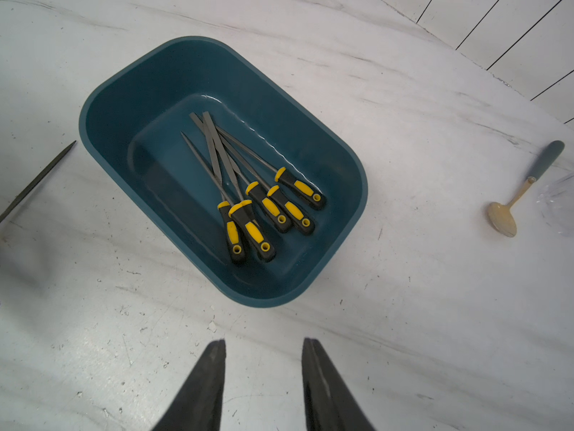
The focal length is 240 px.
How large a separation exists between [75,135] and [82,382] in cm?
23.4

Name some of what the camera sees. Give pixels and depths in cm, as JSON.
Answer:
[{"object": "loose file", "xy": [30, 188], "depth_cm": 22.5}]

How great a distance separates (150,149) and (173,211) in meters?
0.076

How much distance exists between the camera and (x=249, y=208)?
9.70 inches

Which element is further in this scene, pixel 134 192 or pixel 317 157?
pixel 317 157

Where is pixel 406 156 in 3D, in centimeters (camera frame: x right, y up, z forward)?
(15.2, 7.1, 32.7)

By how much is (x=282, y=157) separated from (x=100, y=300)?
0.229 metres

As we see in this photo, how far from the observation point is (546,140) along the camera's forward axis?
15.11 inches

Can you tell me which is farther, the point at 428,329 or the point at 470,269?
the point at 470,269

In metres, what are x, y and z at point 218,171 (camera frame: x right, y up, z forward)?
(-0.078, 0.046, 0.263)

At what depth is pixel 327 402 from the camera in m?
0.069

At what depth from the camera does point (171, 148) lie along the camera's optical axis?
26.7cm

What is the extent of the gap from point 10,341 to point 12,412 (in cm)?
5.0

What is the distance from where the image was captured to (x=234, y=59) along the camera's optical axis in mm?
244

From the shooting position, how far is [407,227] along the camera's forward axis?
11.44 inches

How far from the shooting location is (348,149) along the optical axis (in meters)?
0.227

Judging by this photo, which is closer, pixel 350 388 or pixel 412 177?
pixel 350 388

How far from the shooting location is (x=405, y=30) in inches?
16.42
